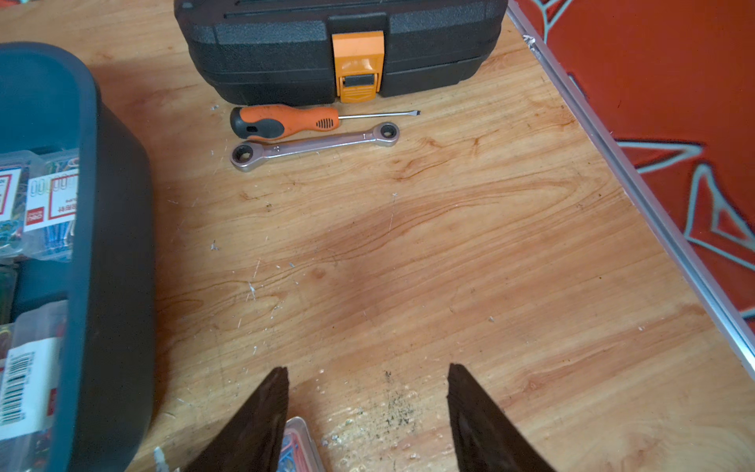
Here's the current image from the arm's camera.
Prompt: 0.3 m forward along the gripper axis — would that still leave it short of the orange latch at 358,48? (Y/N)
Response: N

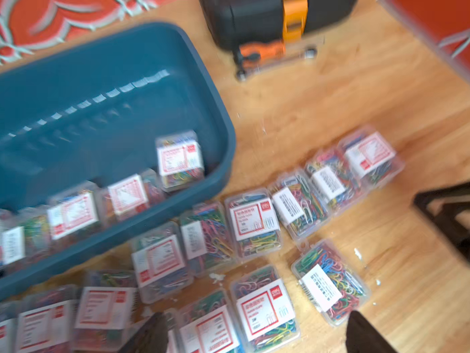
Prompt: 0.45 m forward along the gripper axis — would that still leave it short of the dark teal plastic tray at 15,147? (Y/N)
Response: N

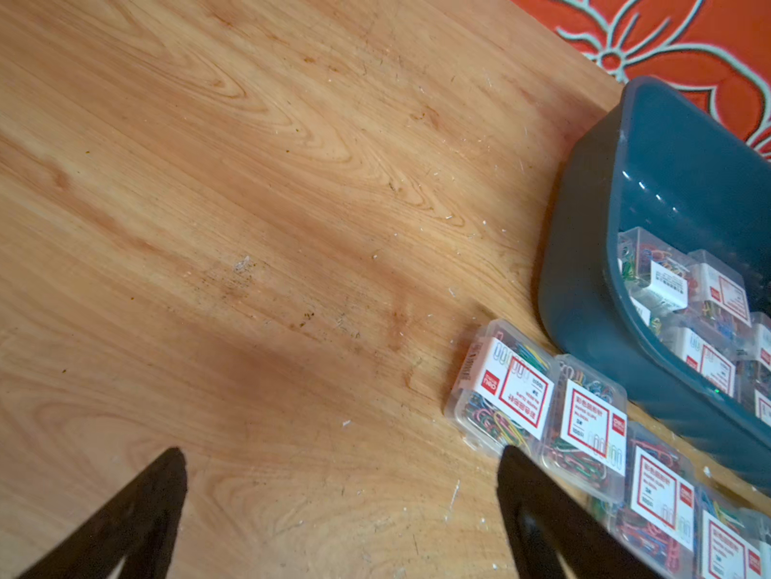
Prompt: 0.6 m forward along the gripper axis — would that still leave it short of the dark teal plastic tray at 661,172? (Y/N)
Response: N

